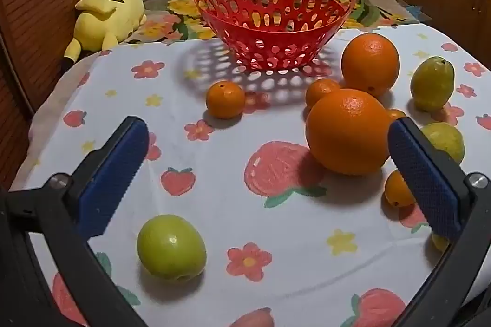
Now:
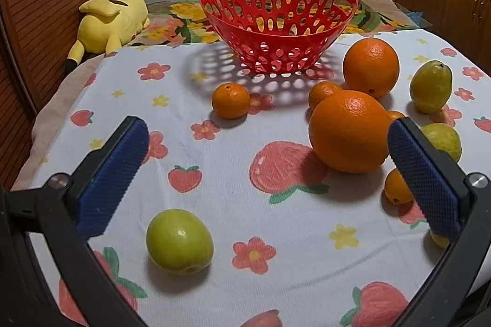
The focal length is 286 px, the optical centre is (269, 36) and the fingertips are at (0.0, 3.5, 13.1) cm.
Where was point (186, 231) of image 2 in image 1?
[178, 238]
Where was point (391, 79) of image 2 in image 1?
[391, 76]
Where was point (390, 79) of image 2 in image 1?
[390, 76]
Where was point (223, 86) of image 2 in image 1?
[217, 85]
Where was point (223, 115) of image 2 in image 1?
[217, 115]
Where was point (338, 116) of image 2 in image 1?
[336, 115]
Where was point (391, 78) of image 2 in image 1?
[391, 75]
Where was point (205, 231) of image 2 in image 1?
[197, 238]
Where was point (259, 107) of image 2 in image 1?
[255, 105]
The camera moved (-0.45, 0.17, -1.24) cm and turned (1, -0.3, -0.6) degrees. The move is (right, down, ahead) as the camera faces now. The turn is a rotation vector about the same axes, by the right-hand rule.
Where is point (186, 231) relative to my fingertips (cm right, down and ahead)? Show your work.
Match in image 1: (178, 238)
Lens distortion: too large to triangulate
Estimated depth ≈ 15.9 cm
Right of the camera ≈ -5.8 cm
Down from the camera ≈ 13.6 cm
Offset = (right, down, depth) - fingertips = (-5.8, 13.6, 15.9) - (0.0, 3.5, 13.1) = (-5.8, 10.1, 2.8) cm
Between the fingers? no
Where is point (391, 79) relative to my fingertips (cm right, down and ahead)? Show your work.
Match in image 1: (391, 76)
Lens distortion: small
Corrected for the turn = (391, 76) rotated by (-1, 0.3, 0.6) degrees = (393, 82)
Parallax in y = 82 - 79 = 3 px, too small to triangulate
Estimated depth ≈ 33.1 cm
Right of the camera ≈ 15.2 cm
Down from the camera ≈ 5.3 cm
Offset = (right, down, depth) - fingertips = (15.2, 5.3, 33.1) - (0.0, 3.5, 13.1) = (15.2, 1.8, 20.0) cm
Between the fingers? no
